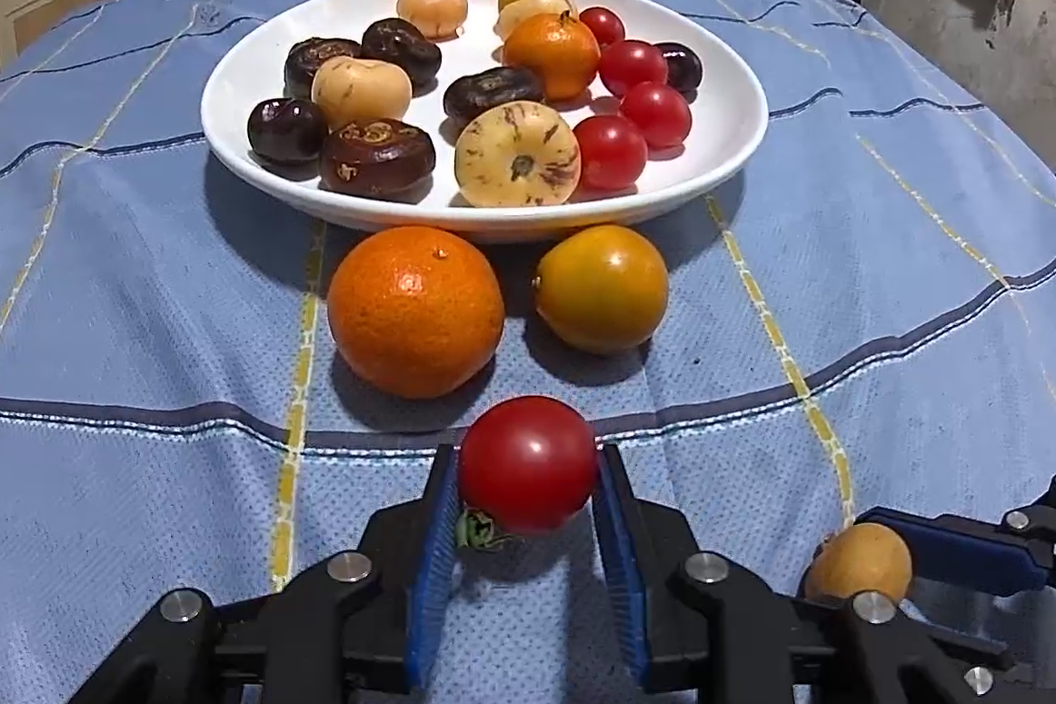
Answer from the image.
- If you set the red tomato at (525, 458) next to the orange at (414, 302) on a table, which would be smaller?
- The red tomato.
- To bring the red tomato at (525, 458) to the white plate at (727, 105), is the motion to the right or to the left in the image?
- Right.
- As seen in the frame, should the red tomato at (525, 458) be carried up or down to reach the white plate at (727, 105)?
- Up.
- Pretend the robot grabs the orange at (414, 302) and brings it to the white plate at (727, 105). Does the gripper carry it left or right in the frame?
- Right.
- If the gripper picked up the orange at (414, 302), would it bring it closer to the camera or farther from the camera to place it at the white plate at (727, 105)?
- Farther.
- Which way, up or down in the image, would the orange at (414, 302) have to slide to end up at the white plate at (727, 105)?
- Up.
